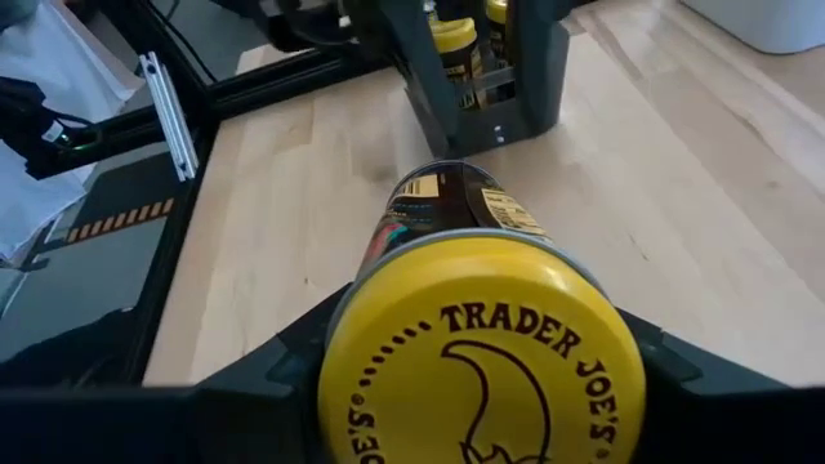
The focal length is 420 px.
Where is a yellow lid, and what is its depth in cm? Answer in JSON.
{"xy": [482, 371], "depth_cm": 5.8}
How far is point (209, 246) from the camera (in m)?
0.408
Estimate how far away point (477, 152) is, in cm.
38.7
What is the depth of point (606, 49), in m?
0.432
